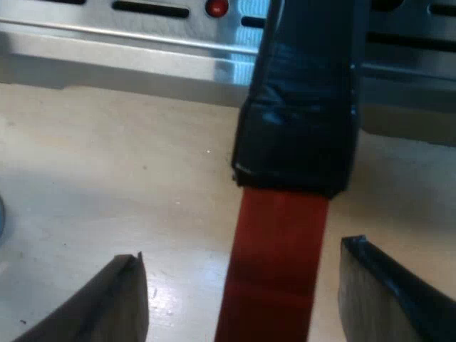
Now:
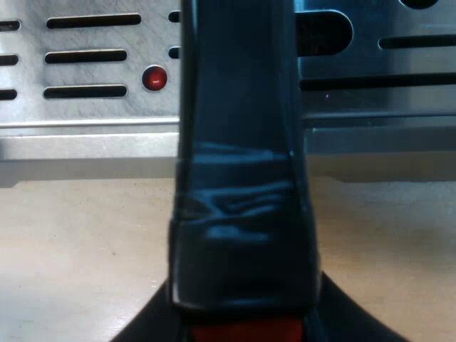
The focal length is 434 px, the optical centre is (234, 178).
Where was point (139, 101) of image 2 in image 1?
[199, 25]
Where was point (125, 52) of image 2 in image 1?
out of view
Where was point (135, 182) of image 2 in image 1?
[172, 105]
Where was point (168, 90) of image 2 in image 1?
[227, 19]
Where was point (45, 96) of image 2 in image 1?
[113, 7]
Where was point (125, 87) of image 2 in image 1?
[188, 10]
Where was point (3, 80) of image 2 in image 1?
out of view
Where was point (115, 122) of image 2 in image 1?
[174, 41]
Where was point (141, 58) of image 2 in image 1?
out of view
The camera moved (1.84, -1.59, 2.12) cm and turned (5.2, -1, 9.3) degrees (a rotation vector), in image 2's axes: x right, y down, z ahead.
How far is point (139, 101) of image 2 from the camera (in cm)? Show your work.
Match in image 1: (199, 25)
Lens distortion: small
With the camera's turn undone = (199, 25) rotated by (-5.2, 1, -9.3) degrees = (187, 75)
Disparity in x = 187 - 139 = 48 px
Pixels from centre = 187 - 234 = -47 px
Depth = (focal length × move right - pixels from centre × move ahead) / disparity = (434 × 1.84 - (-47) × 2.12) / 48 = (798.56 - (-99.64)) / 48 = 898.2 / 48 = 18.7 cm
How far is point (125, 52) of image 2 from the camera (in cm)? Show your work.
Match in image 1: out of view, so can't triangulate
Depth ≈ 18.9 cm
